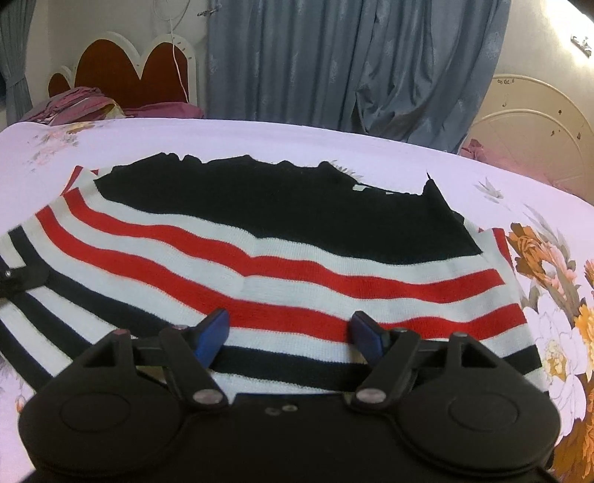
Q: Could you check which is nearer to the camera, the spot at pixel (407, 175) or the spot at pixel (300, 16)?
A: The spot at pixel (407, 175), by the look of it.
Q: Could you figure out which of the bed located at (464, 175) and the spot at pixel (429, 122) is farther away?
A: That's the spot at pixel (429, 122).
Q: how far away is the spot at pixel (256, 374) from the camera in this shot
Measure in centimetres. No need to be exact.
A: Its depth is about 12cm.
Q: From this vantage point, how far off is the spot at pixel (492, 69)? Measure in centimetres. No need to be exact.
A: About 82cm.
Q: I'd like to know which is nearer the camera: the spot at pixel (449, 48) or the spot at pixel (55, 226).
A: The spot at pixel (55, 226), I think.
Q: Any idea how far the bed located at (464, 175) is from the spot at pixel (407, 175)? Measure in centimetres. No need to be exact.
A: My estimate is 12cm.
